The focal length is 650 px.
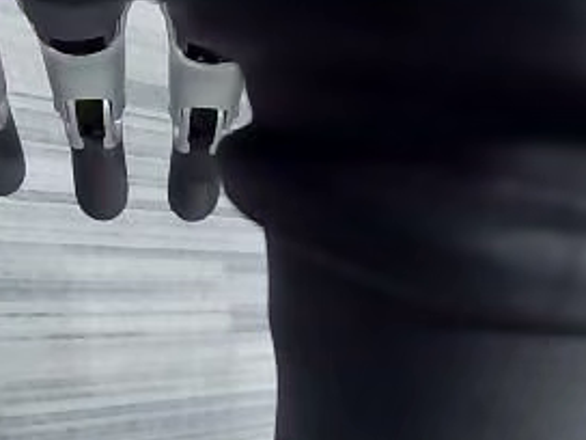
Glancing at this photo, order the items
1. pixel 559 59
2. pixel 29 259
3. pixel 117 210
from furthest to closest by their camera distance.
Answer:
pixel 29 259, pixel 117 210, pixel 559 59

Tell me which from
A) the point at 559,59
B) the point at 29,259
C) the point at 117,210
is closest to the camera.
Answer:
the point at 559,59

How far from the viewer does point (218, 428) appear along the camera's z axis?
0.713 meters

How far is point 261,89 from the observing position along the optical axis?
0.067 meters

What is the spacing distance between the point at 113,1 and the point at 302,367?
0.172ft

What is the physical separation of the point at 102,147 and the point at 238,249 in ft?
2.048

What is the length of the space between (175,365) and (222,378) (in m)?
0.066

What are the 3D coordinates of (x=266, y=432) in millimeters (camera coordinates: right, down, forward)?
(-33, 255, 757)

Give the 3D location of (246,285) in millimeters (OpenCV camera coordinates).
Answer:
(-58, 81, 786)

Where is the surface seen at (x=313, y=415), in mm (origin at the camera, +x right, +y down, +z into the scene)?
(2, 23, 73)

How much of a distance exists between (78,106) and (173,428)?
58.1 centimetres

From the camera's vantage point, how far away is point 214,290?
753 millimetres

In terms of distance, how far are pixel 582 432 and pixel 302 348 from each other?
3.1 centimetres

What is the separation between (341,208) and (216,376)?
2.276ft

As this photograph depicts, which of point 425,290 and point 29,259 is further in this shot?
point 29,259

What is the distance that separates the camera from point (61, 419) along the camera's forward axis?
1.956 ft

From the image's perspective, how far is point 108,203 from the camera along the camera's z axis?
0.177 m

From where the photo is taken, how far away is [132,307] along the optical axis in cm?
67.4

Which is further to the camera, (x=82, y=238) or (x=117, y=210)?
(x=82, y=238)

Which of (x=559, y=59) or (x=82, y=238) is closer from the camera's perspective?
(x=559, y=59)

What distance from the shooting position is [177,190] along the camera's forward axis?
0.543 ft

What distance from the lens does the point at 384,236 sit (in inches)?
2.45

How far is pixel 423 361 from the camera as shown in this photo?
0.065 metres
